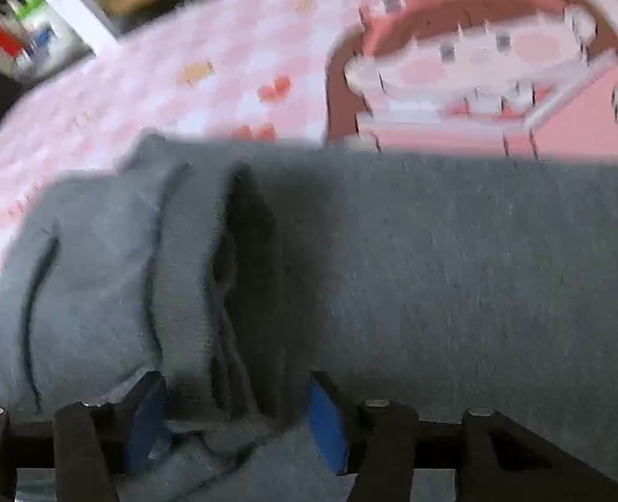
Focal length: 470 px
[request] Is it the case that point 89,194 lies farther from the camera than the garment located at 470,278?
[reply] Yes.
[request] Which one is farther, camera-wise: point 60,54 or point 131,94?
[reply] point 60,54
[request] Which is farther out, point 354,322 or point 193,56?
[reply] point 193,56
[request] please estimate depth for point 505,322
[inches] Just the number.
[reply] 6.2
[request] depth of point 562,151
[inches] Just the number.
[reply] 7.9
